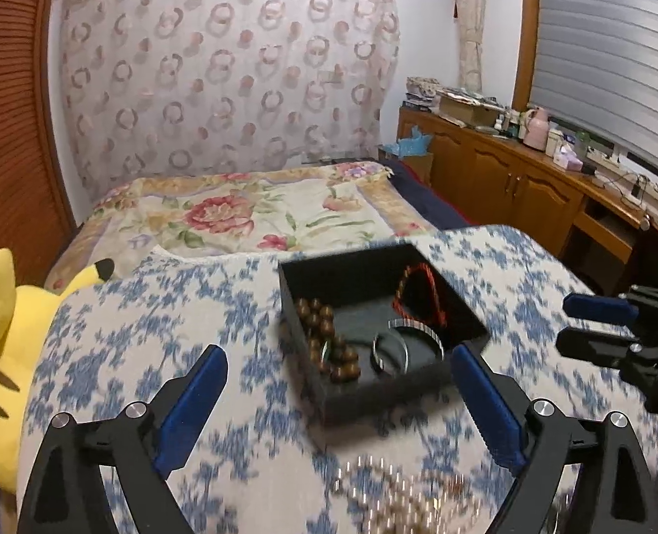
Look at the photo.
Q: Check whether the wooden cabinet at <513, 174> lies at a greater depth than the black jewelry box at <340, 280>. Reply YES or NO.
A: YES
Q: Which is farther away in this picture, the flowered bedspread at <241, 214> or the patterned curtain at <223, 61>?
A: the patterned curtain
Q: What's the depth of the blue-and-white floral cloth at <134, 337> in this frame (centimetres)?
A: 24.1 cm
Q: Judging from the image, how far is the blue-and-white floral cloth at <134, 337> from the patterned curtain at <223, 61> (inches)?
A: 74.3 in
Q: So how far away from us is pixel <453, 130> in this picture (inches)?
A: 63.3 in
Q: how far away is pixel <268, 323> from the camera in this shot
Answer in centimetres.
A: 27.0 cm
